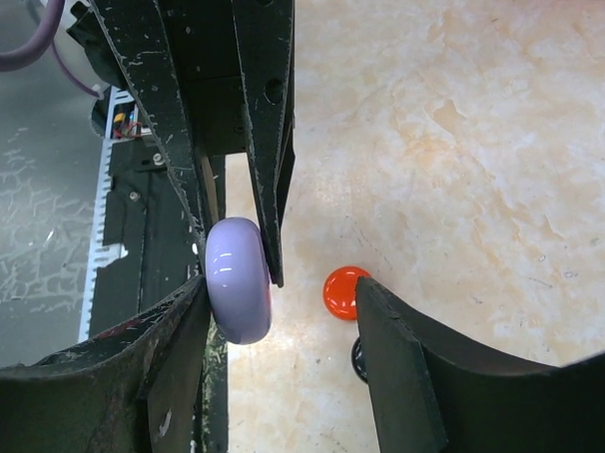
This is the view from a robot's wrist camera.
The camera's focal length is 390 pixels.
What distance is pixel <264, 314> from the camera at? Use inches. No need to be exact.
5 inches.
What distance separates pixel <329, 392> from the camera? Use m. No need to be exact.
0.34 meters.
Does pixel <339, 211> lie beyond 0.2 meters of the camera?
Yes.
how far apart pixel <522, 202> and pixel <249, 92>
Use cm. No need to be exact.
31 centimeters.
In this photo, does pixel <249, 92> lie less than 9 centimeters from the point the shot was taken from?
No.
